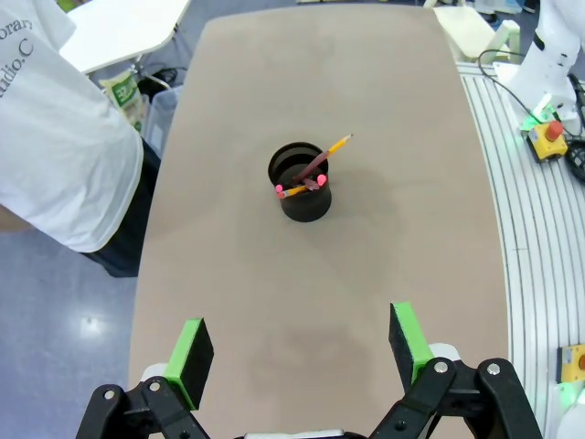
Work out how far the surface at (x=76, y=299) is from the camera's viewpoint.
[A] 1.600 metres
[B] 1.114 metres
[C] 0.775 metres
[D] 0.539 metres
A
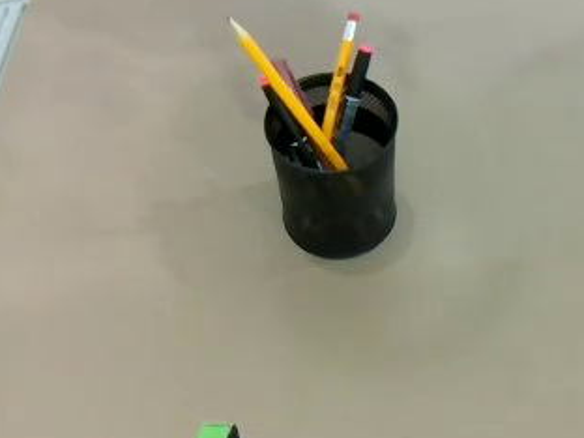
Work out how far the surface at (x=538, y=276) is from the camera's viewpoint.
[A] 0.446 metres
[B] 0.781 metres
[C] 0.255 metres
A
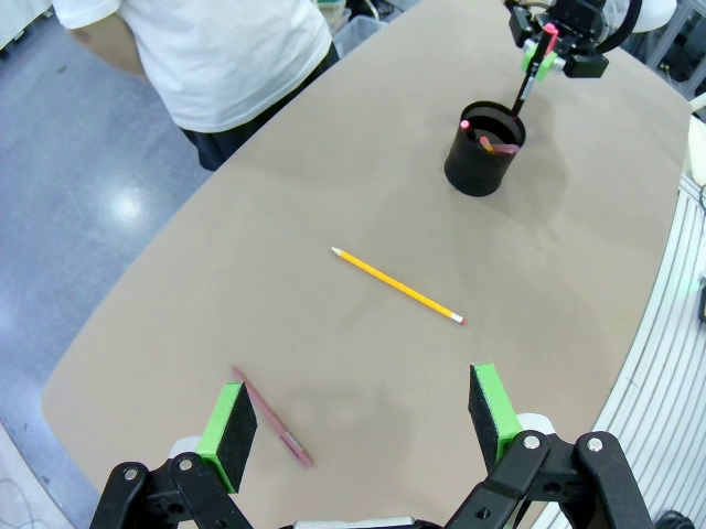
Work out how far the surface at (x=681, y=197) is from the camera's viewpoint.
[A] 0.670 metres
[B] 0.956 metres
A
